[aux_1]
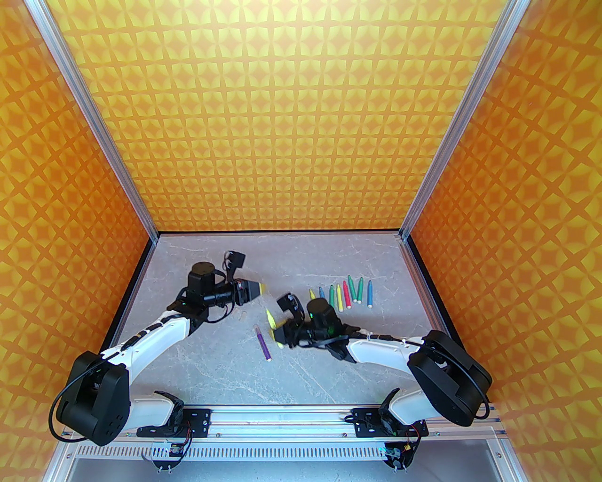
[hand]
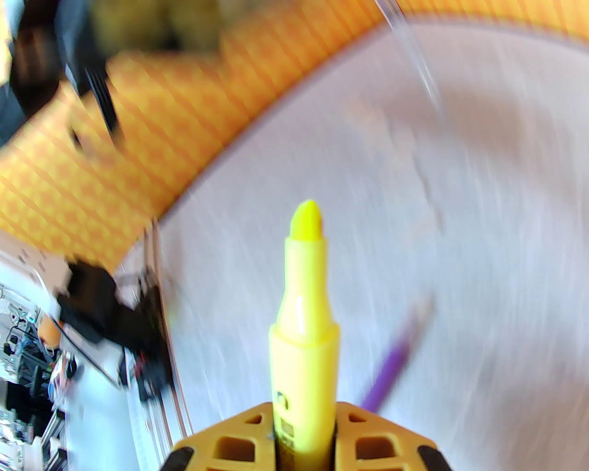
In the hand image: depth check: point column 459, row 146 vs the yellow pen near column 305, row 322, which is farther Point column 459, row 146.
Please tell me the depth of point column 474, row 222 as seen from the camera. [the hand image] 0.205 m.
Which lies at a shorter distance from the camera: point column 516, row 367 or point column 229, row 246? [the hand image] Point column 516, row 367.
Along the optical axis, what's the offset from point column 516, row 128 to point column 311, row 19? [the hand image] 0.291 m.
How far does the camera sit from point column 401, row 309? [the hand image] 0.208 m.
